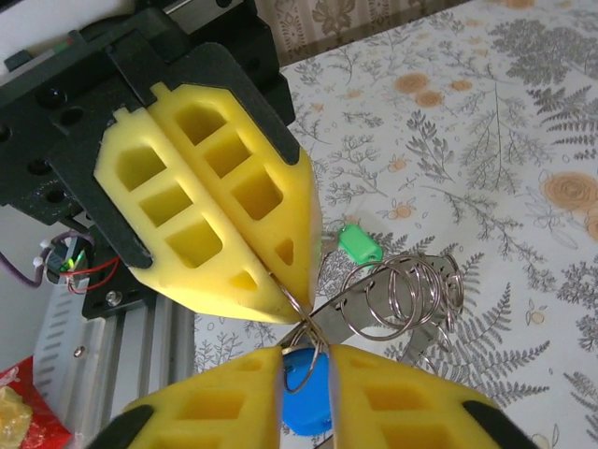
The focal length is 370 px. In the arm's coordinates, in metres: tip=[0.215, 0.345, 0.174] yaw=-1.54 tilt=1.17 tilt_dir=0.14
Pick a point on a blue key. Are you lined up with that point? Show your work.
Blue key: at (306, 409)
Where the gripper would land if lowered straight down: (320, 384)
Offset right in the image ≈ -0.006 m
Offset up in the image ≈ -0.005 m
Image right, in the arm's axes = (cos(yaw), sin(yaw)) = (cos(-1.54), sin(-1.54)) = (0.031, -1.000)
Image up, in the arm's axes = (-sin(yaw), cos(yaw)) = (1.000, 0.031)
Move = offset right × image right + offset up × image up = -0.006 × (0.031, -1.000) + (-0.005) × (1.000, 0.031) = (-0.005, 0.006) m
Target = tip + move = (0.215, 0.345) + (-0.005, 0.006) = (0.210, 0.351) m
Length of the move = √((-0.005)² + 0.006²) = 0.008 m
Lined up (within 0.02 m)? 0.008 < 0.02, so yes
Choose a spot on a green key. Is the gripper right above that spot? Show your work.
Green key: at (356, 242)
Where the gripper would land if lowered straight down: (320, 384)
Offset right in the image ≈ 0.009 m
Offset up in the image ≈ 0.151 m
Image right, in the arm's axes = (cos(yaw), sin(yaw)) = (cos(-1.54), sin(-1.54)) = (0.031, -1.000)
Image up, in the arm's axes = (-sin(yaw), cos(yaw)) = (1.000, 0.031)
Move = offset right × image right + offset up × image up = 0.009 × (0.031, -1.000) + 0.151 × (1.000, 0.031) = (0.151, -0.004) m
Target = tip + move = (0.215, 0.345) + (0.151, -0.004) = (0.366, 0.341) m
Length of the move = √(0.151² + (-0.004)²) = 0.151 m
Lined up (within 0.02 m)? 0.151 ≥ 0.02, so no
